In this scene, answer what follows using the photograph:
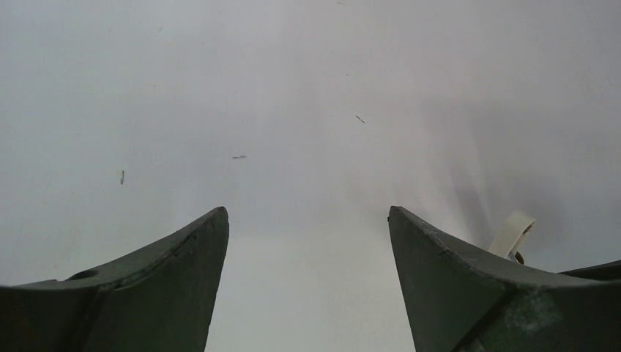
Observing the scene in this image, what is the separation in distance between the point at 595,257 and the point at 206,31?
49.0 centimetres

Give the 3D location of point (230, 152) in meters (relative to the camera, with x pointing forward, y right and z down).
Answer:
(0.298, -0.078, -0.024)

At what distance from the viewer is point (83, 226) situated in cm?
24.9

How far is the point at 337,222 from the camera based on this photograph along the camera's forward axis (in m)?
0.295

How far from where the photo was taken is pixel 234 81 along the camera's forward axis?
328 millimetres

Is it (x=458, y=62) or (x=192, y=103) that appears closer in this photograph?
(x=192, y=103)

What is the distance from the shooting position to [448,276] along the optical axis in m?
0.086

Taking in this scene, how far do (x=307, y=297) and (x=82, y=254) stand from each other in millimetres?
180

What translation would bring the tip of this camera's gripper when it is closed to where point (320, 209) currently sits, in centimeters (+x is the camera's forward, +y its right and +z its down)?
(14.6, 0.9, 1.1)

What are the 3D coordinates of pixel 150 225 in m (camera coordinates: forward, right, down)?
(0.260, -0.134, 0.039)

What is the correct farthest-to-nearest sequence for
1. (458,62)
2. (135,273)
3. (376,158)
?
(458,62) > (376,158) > (135,273)

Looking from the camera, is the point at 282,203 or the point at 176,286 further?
the point at 282,203

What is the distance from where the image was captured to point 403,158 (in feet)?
1.103

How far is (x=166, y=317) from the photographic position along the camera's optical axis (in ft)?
0.279

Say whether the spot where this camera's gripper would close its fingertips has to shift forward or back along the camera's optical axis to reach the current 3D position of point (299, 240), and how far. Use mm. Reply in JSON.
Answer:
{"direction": "forward", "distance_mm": 132}

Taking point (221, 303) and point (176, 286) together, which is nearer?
point (176, 286)

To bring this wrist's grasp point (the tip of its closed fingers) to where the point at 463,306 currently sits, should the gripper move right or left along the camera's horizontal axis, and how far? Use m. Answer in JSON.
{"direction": "right", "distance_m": 0.039}

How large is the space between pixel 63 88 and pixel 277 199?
0.728 feet

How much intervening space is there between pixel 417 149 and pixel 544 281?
293 millimetres

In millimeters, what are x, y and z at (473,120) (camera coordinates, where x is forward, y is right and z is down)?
(377, 192, -70)

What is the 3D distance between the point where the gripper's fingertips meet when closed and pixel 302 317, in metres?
0.145

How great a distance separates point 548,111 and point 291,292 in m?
0.405

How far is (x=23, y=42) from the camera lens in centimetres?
29.6

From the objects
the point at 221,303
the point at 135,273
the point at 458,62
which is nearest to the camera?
the point at 135,273

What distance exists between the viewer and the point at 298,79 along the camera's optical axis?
34.5cm

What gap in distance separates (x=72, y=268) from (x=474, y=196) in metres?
0.373

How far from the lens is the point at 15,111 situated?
0.271 m
